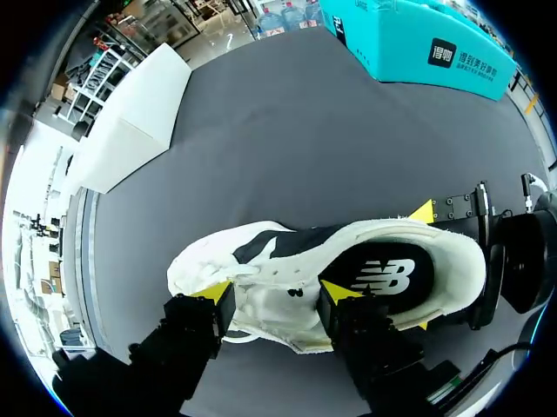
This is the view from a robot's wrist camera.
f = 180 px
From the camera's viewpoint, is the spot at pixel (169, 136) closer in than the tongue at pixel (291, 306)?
no
